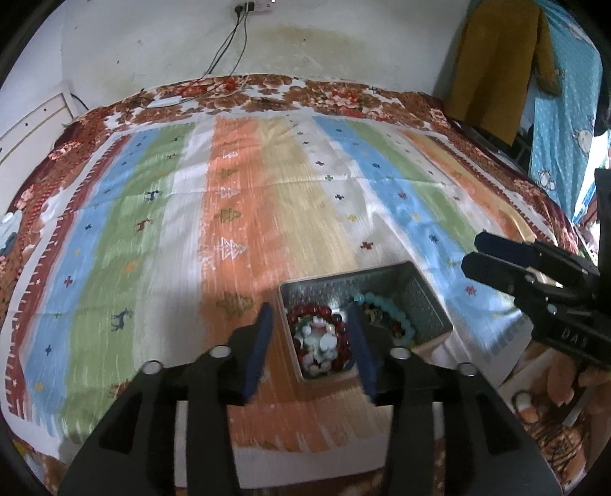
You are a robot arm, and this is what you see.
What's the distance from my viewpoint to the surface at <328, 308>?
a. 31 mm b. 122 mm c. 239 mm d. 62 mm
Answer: c
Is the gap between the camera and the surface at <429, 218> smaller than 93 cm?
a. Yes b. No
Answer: a
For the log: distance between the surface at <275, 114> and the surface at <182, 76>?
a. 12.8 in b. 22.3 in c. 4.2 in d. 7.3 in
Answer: b
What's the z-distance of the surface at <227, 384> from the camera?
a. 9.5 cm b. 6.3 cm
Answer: b
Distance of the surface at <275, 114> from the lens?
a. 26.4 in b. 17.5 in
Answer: a
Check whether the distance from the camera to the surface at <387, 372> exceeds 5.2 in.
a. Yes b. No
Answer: b
